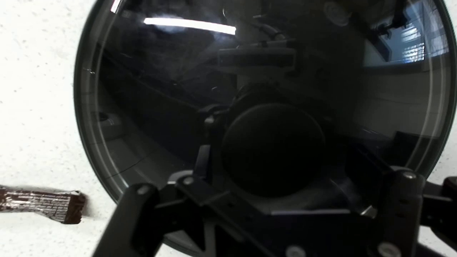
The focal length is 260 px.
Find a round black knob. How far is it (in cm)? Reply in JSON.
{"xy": [273, 150], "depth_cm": 14.4}
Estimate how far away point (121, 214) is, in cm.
9.3
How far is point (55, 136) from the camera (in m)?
0.270
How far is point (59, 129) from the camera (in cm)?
26.7
